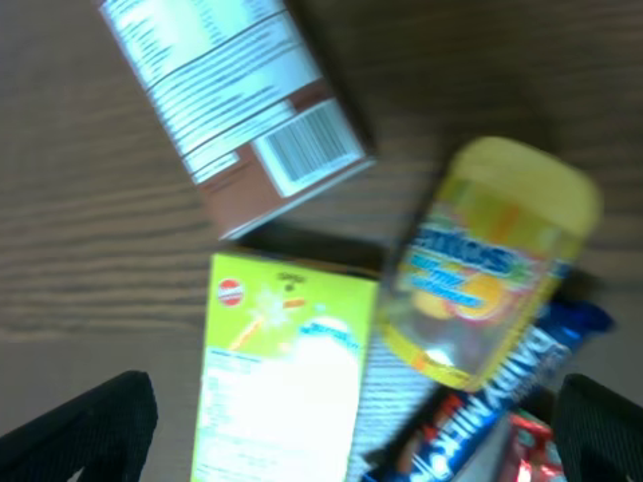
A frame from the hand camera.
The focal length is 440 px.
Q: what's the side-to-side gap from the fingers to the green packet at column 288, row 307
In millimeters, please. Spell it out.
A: Twenty-eight millimetres left
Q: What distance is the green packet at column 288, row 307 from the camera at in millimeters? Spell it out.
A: Two hundred two millimetres
